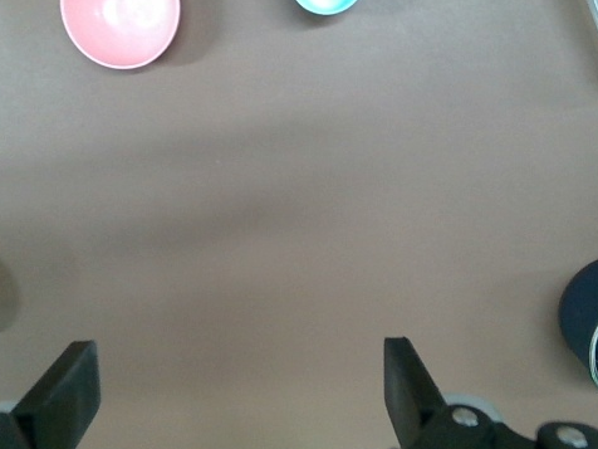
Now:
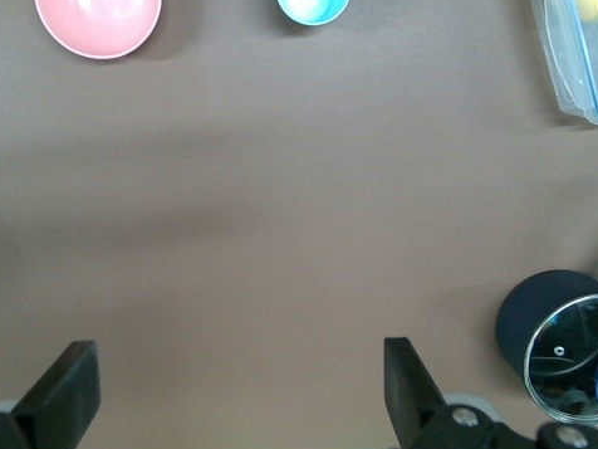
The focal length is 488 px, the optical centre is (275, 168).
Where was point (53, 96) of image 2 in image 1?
[90, 108]
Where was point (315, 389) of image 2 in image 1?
[367, 383]
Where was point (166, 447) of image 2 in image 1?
[224, 441]
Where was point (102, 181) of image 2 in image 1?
[142, 186]
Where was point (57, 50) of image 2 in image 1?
[90, 64]
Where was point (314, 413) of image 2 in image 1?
[368, 407]
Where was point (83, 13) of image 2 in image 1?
[110, 26]
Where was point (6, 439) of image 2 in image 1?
on the gripper
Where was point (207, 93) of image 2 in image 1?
[235, 93]
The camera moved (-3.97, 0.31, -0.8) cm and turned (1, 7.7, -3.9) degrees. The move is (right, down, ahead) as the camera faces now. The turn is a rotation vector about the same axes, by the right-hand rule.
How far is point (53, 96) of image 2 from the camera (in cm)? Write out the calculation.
In image 1: (90, 108)
Lens distortion: small
Without the rotation = (90, 108) rotated by (-1, -7.7, 3.9) degrees = (16, 98)
Disparity in x = 16 - 53 = -37 px
Pixels from centre = 16 - 275 = -259 px
Depth = (focal length · move right - pixels from centre · move ahead) / disparity = (488 · (-3.97) - (-259) · (-0.8)) / (-37) = (-1937.36 - 207.2) / (-37) = -2144.56 / (-37) = 58.0 cm
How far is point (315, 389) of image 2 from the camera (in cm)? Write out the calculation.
In image 1: (367, 383)
Lens distortion: small
Without the rotation = (367, 383) rotated by (-1, -7.7, 3.9) degrees = (286, 394)
Disparity in x = 286 - 315 = -29 px
Pixels from centre = 286 - 275 = 11 px
Depth = (focal length · move right - pixels from centre · move ahead) / disparity = (488 · (-3.97) - 11 · (-0.8)) / (-29) = (-1937.36 - (-8.8)) / (-29) = -1928.56 / (-29) = 66.5 cm
